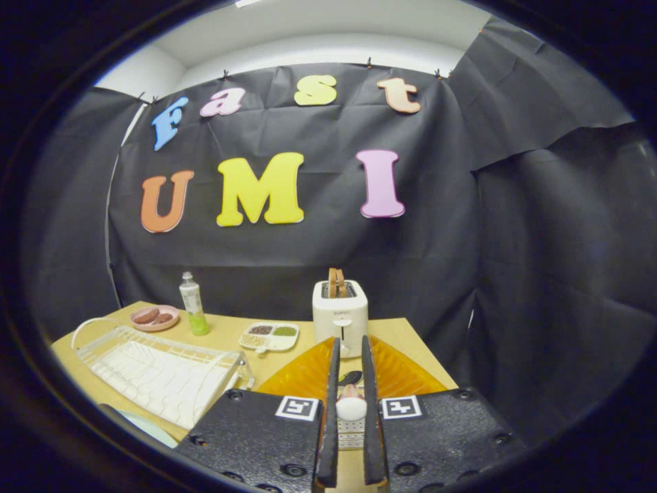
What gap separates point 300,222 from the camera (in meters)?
0.78

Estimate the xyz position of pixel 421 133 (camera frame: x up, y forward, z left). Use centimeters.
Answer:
(54.3, 74.0, -36.7)

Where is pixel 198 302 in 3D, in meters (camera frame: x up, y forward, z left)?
(-0.180, 0.535, 0.382)

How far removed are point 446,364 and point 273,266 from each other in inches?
35.00

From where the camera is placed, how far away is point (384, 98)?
0.76 m

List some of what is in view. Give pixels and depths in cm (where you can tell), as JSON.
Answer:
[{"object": "spoon", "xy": [352, 407]}, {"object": "orange ribbed basket", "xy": [301, 373]}, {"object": "white toaster", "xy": [339, 317], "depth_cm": 42.3}, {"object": "white wire dish rack", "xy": [161, 373]}, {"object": "green bottle", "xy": [192, 305], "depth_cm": 51.9}]

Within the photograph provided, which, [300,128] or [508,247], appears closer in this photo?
[508,247]

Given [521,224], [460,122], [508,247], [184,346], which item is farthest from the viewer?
[460,122]

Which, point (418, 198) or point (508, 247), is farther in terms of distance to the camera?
point (418, 198)

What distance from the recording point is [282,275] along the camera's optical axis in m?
0.78

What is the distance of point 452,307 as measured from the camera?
743mm

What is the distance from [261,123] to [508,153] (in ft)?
3.17

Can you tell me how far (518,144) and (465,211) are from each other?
39.8 cm

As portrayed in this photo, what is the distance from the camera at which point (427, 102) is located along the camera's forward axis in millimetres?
733

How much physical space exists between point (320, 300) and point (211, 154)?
0.82 meters

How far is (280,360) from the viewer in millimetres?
437

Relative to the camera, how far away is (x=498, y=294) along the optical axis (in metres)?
0.58

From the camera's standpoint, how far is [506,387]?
37.9cm
